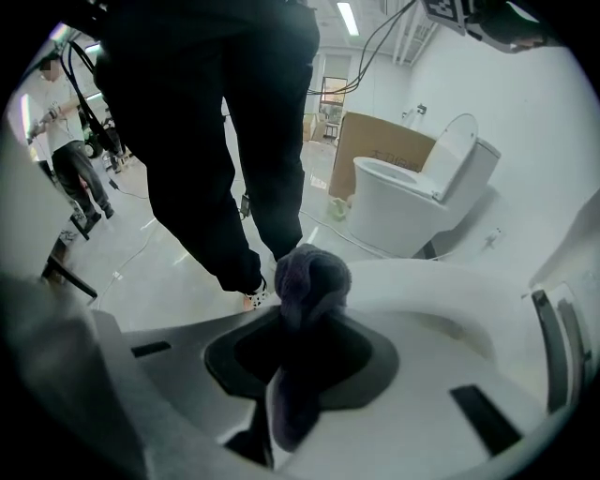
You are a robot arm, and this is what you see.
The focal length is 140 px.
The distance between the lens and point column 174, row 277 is 548mm.
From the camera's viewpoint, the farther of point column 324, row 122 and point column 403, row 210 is point column 324, row 122.
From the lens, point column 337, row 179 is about 987mm away.
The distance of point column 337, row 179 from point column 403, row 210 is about 568mm.
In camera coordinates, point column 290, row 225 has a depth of 399mm.
